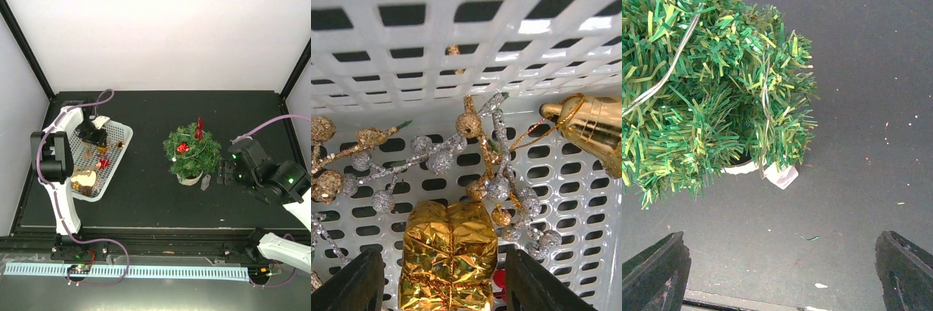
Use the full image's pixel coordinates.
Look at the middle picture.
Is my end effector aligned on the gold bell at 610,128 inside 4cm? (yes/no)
no
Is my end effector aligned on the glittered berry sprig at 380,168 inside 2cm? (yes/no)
no
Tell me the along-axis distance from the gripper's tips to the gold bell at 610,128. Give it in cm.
2.1cm
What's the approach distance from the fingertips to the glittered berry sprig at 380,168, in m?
0.023m
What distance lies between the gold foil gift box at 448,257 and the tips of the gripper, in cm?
0.5cm
